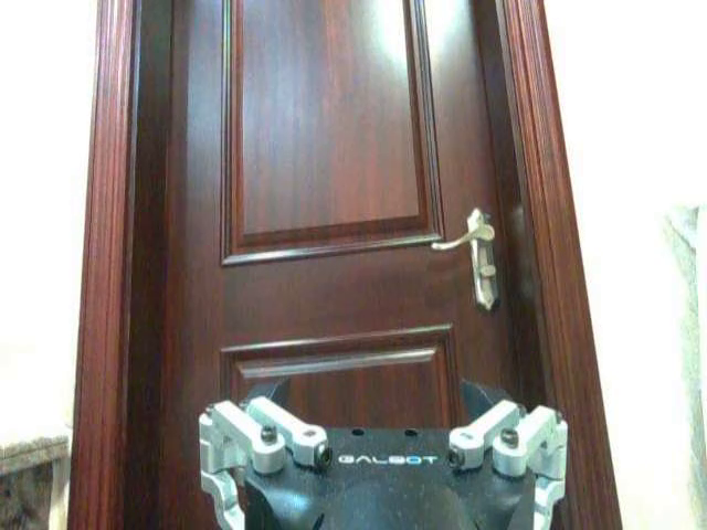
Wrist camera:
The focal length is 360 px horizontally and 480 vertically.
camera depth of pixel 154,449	656 mm.
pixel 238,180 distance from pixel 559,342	645 mm.
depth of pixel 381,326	699 mm.
